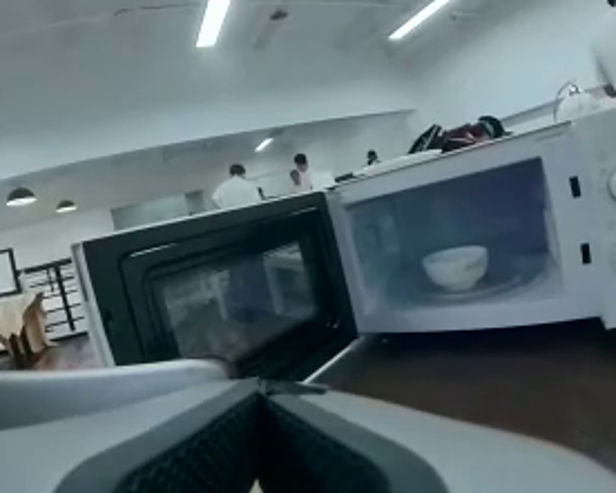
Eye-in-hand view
[INFO] distance from the point at (304, 139) to the bowl located at (454, 264): 4802 millimeters
[INFO] line length the point at (318, 302) to the point at (128, 427): 421 millimeters
[INFO] depth to the point at (318, 302): 484 millimeters
[INFO] depth at the point at (112, 92): 3234 millimeters
[INFO] closest to lens, the point at (188, 59) or the bowl located at (454, 264): The bowl located at (454, 264)
